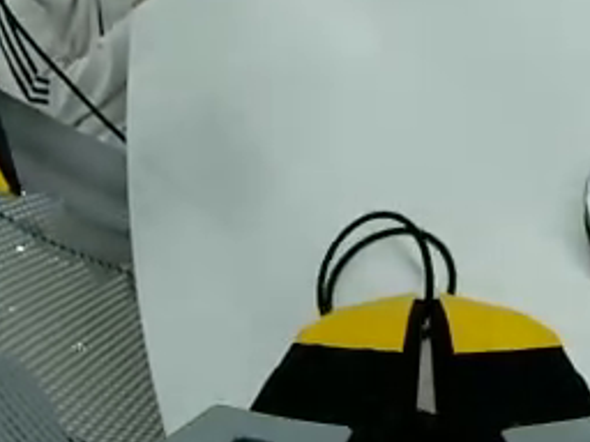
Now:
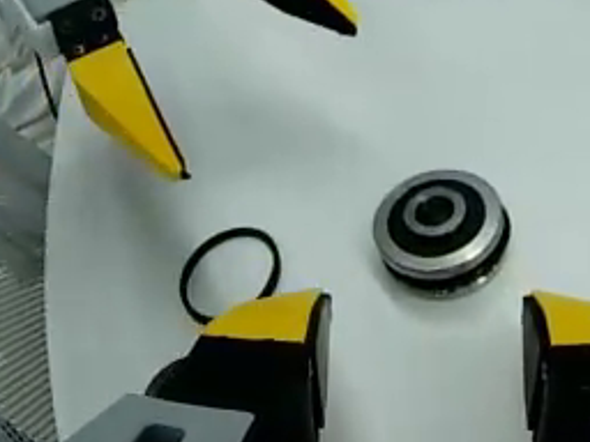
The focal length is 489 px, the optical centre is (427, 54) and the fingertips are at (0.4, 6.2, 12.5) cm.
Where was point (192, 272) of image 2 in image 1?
[333, 260]
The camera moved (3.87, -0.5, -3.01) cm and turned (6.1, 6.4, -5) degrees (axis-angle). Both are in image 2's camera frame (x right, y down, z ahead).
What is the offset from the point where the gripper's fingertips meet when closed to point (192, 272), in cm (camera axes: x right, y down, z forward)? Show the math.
In image 1: (333, 260)
Lens distortion: too large to triangulate
Depth ≈ 16.4 cm
Right of the camera ≈ -9.3 cm
Down from the camera ≈ 8.7 cm
Offset = (right, down, depth) - fingertips = (-9.3, 8.7, 16.4) - (0.4, 6.2, 12.5) = (-9.7, 2.5, 3.9) cm
Between the fingers? no
